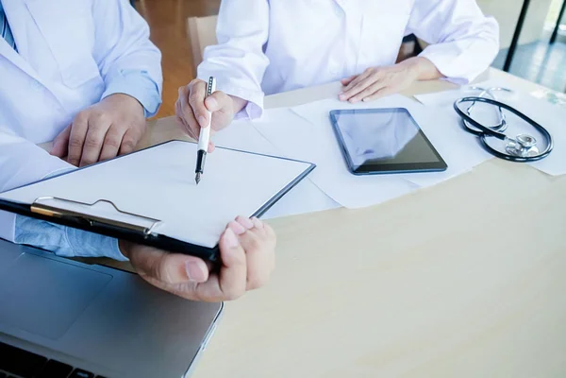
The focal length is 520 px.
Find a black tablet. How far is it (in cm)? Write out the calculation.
Position in the image: (384, 142)
Edges: (332, 125), (445, 163)
Size in the image = √((445 - 332)² + (163 - 125)²) = 119 px
Actual size ≈ 17.5 cm
Distance = focal length × actual size / size in the image = 520 × 17.5 / 119 = 76.5 cm
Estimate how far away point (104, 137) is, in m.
0.72
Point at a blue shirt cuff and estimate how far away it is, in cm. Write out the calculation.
Position in the image: (65, 239)
Edges: (16, 229), (126, 259)
Size in the image = √((126 - 16)² + (259 - 229)²) = 114 px
Actual size ≈ 12.8 cm
Distance = focal length × actual size / size in the image = 520 × 12.8 / 114 = 58.4 cm
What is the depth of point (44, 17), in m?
0.80
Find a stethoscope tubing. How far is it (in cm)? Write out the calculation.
Position in the image: (500, 135)
Edges: (454, 106), (550, 152)
Size in the image = √((550 - 454)² + (152 - 106)²) = 106 px
Actual size ≈ 16.4 cm
Distance = focal length × actual size / size in the image = 520 × 16.4 / 106 = 80.5 cm
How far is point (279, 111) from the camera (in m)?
0.84
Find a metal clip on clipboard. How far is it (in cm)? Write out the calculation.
Position in the image: (91, 218)
Edges: (32, 203), (156, 226)
Size in the image = √((156 - 32)² + (226 - 203)²) = 126 px
Actual size ≈ 12.0 cm
Distance = focal length × actual size / size in the image = 520 × 12.0 / 126 = 49.5 cm
